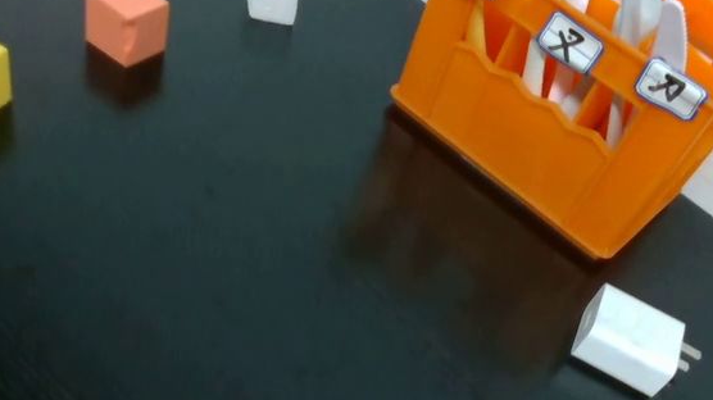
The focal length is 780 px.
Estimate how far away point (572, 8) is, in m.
0.446
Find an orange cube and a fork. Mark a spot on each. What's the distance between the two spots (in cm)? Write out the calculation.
Orange cube: at (127, 17), depth ≈ 48.6 cm
Fork: at (532, 72), depth ≈ 49.8 cm
Offset across the image ≈ 25.5 cm
Depth offset = 49.8 − 48.6 = 1.2 cm
Straight-line distance = √(offset across the image² + depth offset²) = √(25.5² + 1.2²) = 25.5 cm
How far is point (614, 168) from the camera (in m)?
0.487
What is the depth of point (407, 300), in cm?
45.4
